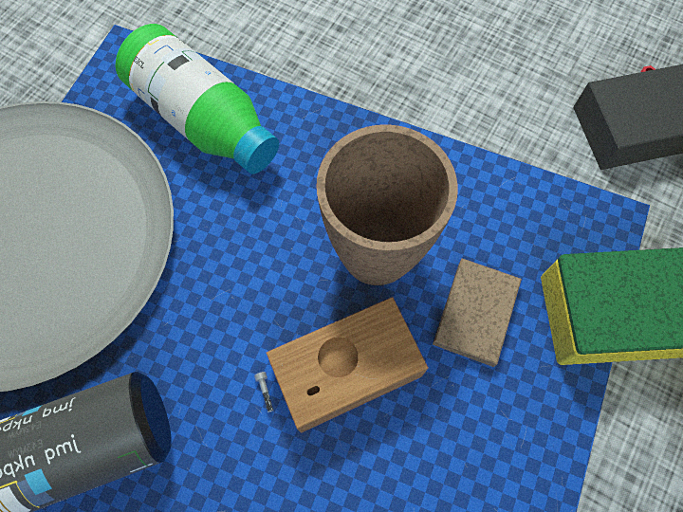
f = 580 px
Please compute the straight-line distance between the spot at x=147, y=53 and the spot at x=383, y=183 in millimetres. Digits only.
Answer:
185
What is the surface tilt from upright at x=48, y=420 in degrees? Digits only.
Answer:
63
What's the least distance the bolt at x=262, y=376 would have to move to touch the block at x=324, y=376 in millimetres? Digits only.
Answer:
6
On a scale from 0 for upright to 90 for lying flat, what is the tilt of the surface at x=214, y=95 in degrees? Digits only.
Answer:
85
